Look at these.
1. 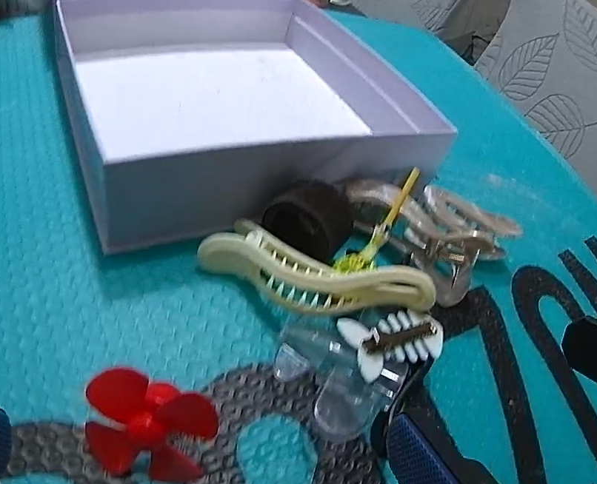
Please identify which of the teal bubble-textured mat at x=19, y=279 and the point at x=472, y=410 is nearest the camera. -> The teal bubble-textured mat at x=19, y=279.
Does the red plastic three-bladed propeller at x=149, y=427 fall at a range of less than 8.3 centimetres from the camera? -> Nope.
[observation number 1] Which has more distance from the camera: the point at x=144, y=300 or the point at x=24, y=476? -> The point at x=144, y=300.
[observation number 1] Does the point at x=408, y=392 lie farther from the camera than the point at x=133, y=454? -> Yep.
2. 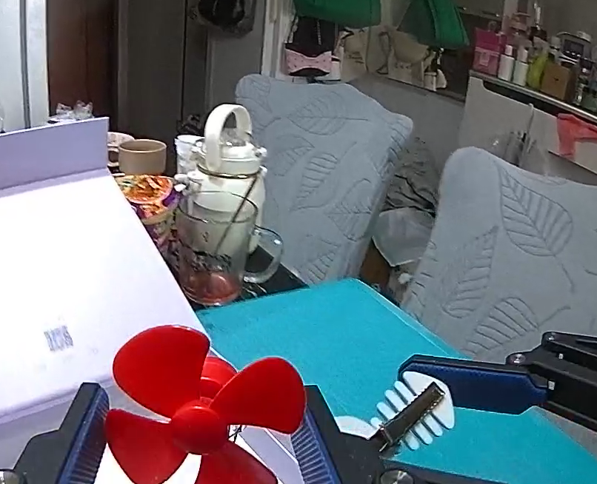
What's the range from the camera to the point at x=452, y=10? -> 221.1 centimetres.
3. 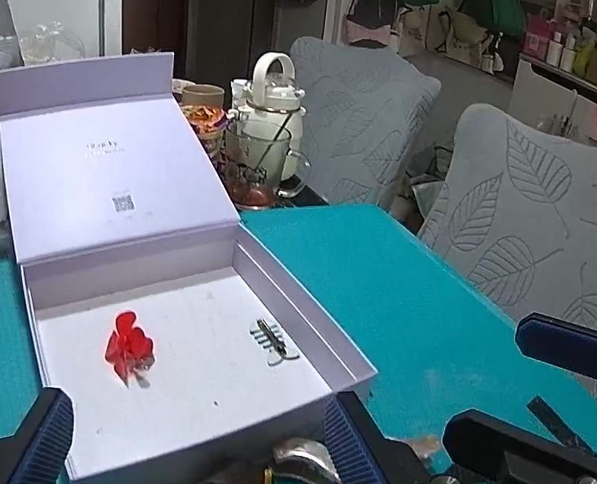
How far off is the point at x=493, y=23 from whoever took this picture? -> 208.7 centimetres.
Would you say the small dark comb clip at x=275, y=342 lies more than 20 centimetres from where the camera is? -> Yep.
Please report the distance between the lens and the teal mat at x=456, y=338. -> 45.0 centimetres.
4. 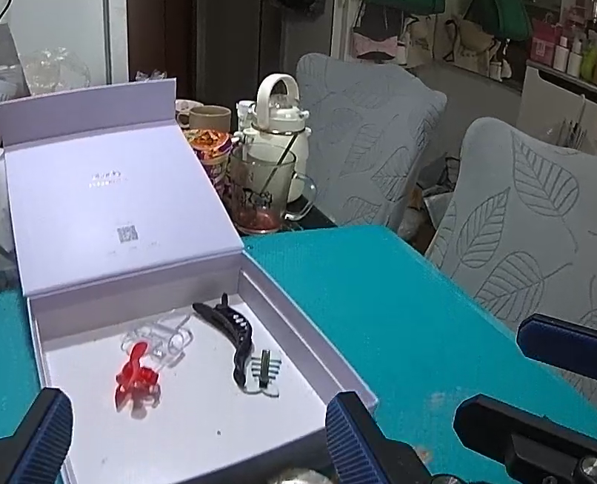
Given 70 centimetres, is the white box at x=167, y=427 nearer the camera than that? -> Yep.
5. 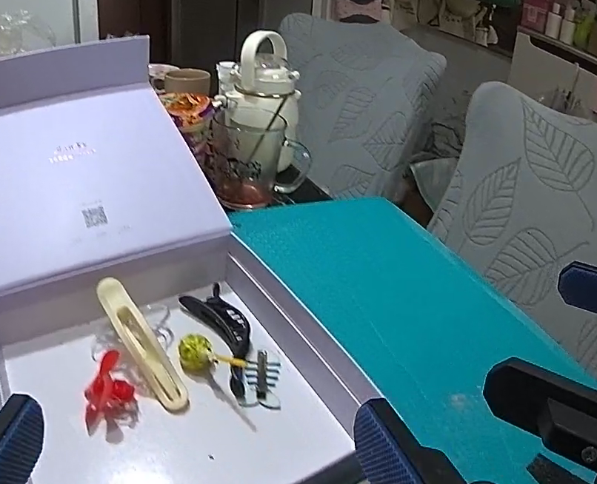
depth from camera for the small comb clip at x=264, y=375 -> 32.7 centimetres.
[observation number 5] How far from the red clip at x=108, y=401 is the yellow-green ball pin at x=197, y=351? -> 7.5 centimetres.
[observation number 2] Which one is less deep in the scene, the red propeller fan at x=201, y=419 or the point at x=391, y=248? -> The red propeller fan at x=201, y=419.
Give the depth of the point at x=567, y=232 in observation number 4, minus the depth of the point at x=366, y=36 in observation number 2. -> -155.9 centimetres.
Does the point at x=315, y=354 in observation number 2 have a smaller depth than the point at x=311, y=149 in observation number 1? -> Nope.
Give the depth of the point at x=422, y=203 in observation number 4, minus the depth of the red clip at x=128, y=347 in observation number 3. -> 169.6 centimetres.
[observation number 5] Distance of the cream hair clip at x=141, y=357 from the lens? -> 29.2 centimetres.
